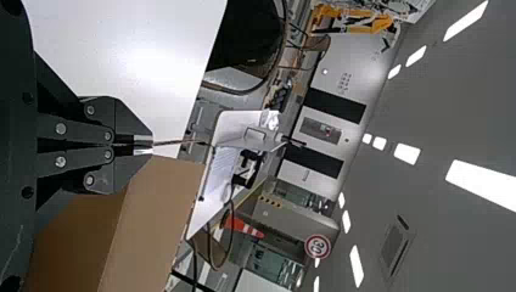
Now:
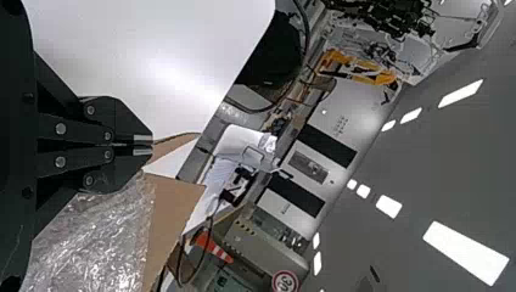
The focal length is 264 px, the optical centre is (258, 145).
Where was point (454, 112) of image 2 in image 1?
[461, 43]
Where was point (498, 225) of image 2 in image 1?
out of view
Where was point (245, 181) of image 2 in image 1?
[252, 163]
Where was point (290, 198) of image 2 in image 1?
[308, 165]
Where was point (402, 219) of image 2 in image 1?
[422, 164]
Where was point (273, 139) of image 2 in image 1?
[274, 113]
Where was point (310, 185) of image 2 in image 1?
[326, 148]
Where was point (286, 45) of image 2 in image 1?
[262, 16]
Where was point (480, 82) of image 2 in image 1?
[485, 3]
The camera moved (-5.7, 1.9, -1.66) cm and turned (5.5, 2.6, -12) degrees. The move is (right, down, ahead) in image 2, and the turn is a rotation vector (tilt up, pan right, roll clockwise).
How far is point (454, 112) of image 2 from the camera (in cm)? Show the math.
In image 1: (461, 43)
Lens distortion: small
Without the rotation = (461, 43) rotated by (-5.5, -2.6, 12) degrees = (451, 114)
Shift in x = 451 - 454 = -3 px, too small to triangulate
Depth: about 457.5 cm
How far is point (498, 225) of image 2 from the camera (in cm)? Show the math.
In image 1: out of view, so can't triangulate
Depth: about 236.7 cm
